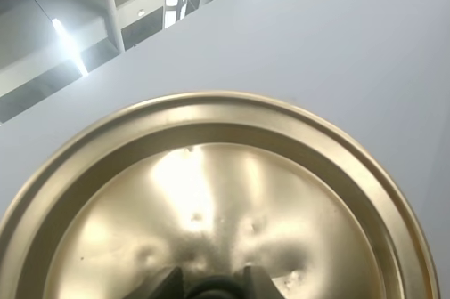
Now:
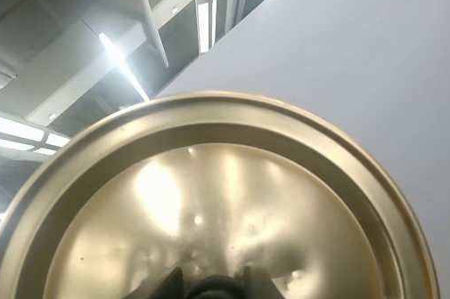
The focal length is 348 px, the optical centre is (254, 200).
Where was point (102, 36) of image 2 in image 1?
[56, 22]
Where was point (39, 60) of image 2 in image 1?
out of view
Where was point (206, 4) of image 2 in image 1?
[174, 12]
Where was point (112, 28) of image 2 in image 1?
[69, 17]
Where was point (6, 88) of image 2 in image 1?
out of view
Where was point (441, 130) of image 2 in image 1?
[393, 159]
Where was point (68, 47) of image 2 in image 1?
[15, 27]
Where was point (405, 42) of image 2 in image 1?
[367, 64]
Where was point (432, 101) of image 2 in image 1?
[387, 128]
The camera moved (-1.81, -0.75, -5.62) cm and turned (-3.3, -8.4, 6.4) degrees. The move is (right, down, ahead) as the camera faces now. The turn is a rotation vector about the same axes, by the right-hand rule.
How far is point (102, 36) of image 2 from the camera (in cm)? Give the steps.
Match in image 1: (56, 22)
Lens distortion: small
Corrected for the turn = (56, 22) rotated by (3.3, 8.4, -6.4) degrees = (96, 30)
Shift in x = 96 - 102 = -6 px, too small to triangulate
Estimated depth: about 259.4 cm
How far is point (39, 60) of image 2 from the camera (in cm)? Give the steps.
Match in image 1: out of view, so can't triangulate
Estimated depth: about 233.6 cm
